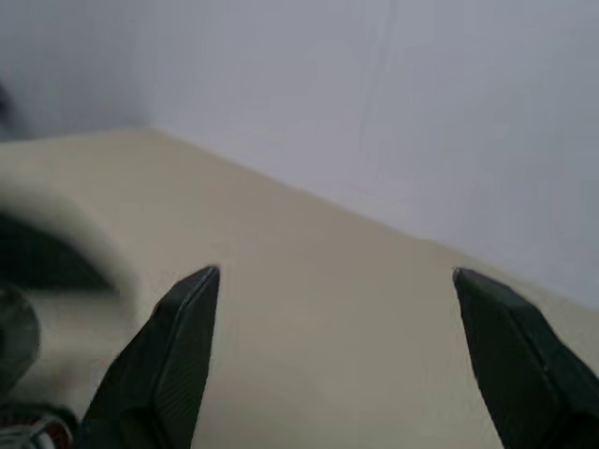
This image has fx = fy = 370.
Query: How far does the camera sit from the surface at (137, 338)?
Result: It's 7.2 centimetres away.
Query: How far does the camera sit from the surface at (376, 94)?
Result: It's 58.1 centimetres away.
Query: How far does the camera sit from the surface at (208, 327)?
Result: It's 9.3 centimetres away.
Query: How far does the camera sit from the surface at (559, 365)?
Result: It's 6.6 centimetres away.
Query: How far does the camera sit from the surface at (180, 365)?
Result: It's 7.2 centimetres away.
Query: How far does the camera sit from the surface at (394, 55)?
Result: It's 55.0 centimetres away.
